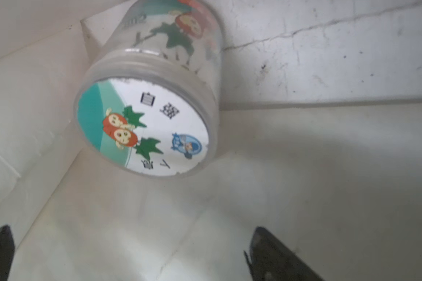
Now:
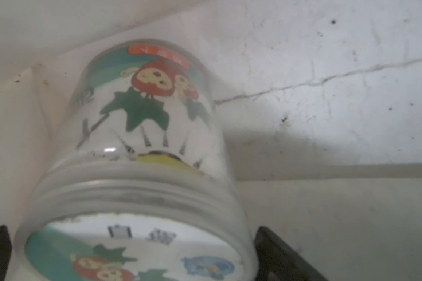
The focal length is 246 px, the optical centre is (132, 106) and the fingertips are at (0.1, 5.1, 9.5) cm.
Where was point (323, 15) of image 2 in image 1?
out of view
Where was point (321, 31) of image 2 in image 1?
out of view
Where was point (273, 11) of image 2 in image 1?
out of view
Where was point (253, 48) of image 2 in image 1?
[238, 7]
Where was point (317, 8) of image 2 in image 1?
out of view
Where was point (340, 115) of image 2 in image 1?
[306, 63]
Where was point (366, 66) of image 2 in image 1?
[325, 21]
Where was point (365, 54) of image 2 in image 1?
[323, 11]
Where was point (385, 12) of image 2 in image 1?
out of view
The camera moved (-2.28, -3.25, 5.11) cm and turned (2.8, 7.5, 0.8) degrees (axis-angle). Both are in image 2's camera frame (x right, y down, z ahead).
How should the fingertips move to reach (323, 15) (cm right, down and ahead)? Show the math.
Match in image 1: out of view, so can't triangulate
Estimated depth ~ 12.2 cm
Right of the camera ~ 9.5 cm
Down from the camera ~ -4.2 cm
From the fingertips = (right, down, depth) - fingertips = (9.5, -4.2, 12.2) - (0.1, 5.1, 9.5) = (9.4, -9.3, 2.7) cm
Would the fingertips close on that exact spot? no
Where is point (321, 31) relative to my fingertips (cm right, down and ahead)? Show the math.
Match in image 1: out of view, so can't triangulate
Estimated depth ~ 12.4 cm
Right of the camera ~ 9.6 cm
Down from the camera ~ -3.6 cm
From the fingertips = (right, down, depth) - fingertips = (9.6, -3.6, 12.4) - (0.1, 5.1, 9.5) = (9.5, -8.7, 2.9) cm
Would the fingertips close on that exact spot? no
